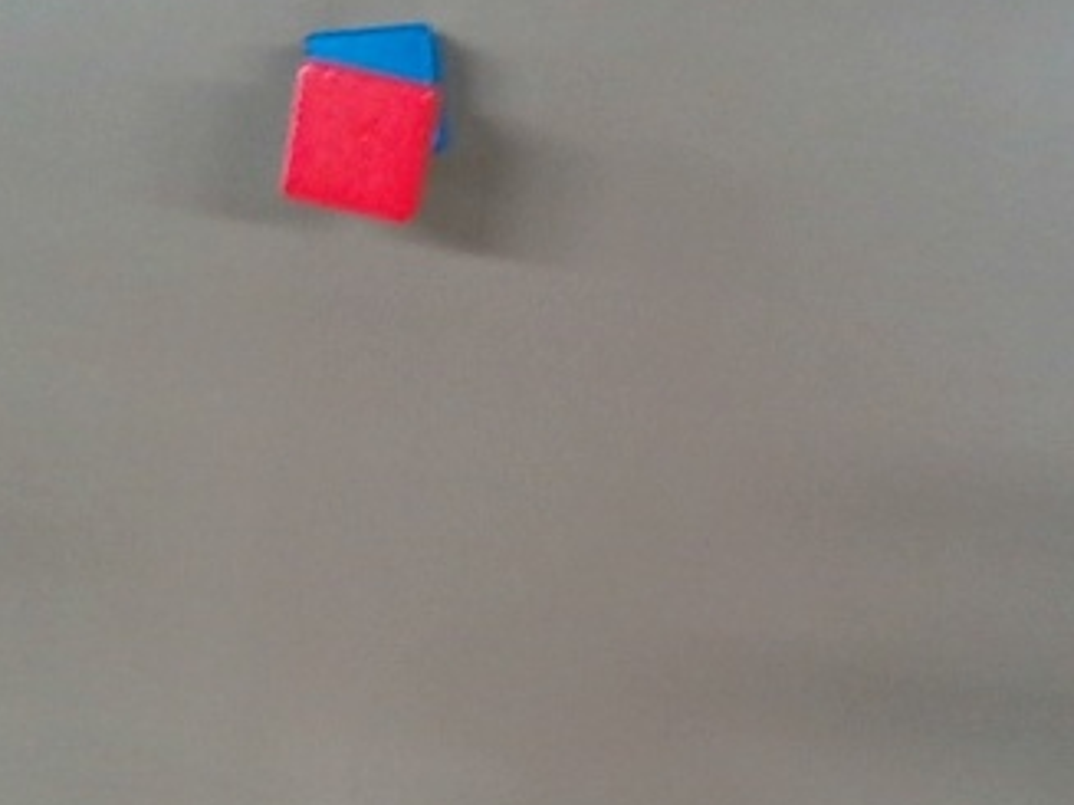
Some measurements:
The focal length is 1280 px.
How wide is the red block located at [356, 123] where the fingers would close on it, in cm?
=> Around 5.2 cm.
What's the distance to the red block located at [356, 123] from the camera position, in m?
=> Around 0.464 m.
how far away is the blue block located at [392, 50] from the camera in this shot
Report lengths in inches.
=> Around 19.7 in.
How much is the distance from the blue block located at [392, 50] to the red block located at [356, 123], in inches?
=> Around 2.2 in.
